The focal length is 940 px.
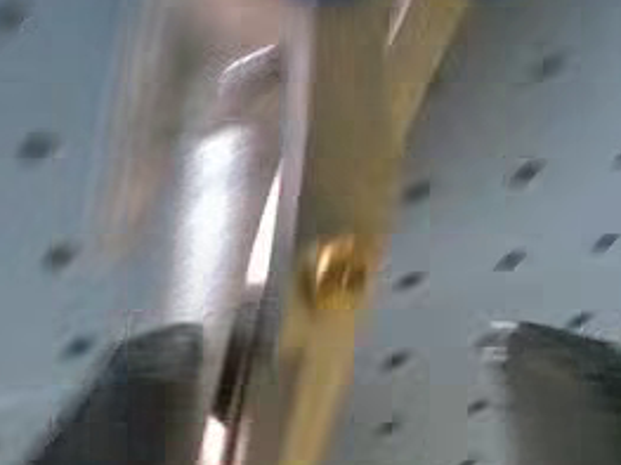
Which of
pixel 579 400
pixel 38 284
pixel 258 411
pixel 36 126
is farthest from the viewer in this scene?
pixel 38 284

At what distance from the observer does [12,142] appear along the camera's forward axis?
0.163 m

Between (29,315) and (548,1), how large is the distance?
0.119 metres

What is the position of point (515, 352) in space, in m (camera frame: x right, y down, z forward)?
(0.023, 0.014, 0.107)

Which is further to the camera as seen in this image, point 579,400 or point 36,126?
point 36,126

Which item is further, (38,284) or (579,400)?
(38,284)

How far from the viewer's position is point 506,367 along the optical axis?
0.361 ft

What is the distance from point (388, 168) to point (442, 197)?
92 mm

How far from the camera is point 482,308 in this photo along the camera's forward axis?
227mm

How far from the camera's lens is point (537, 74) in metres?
0.189

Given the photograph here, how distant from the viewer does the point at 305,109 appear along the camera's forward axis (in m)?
0.102

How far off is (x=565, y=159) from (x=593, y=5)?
0.036 metres

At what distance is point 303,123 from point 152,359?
0.098ft

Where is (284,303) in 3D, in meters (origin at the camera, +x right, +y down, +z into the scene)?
(-0.003, 0.008, 0.106)

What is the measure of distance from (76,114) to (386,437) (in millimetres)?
128

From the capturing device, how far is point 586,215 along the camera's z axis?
0.217 metres

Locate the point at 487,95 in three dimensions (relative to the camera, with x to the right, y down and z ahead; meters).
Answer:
(0.035, -0.027, 0.189)

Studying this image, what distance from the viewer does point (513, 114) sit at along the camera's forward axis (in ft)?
0.634

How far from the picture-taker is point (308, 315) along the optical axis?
10.9 centimetres

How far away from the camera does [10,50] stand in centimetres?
15.2

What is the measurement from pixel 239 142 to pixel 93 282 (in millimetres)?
80

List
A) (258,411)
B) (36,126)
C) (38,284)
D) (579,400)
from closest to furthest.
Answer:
(579,400), (258,411), (36,126), (38,284)

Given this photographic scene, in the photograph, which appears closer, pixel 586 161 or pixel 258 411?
pixel 258 411
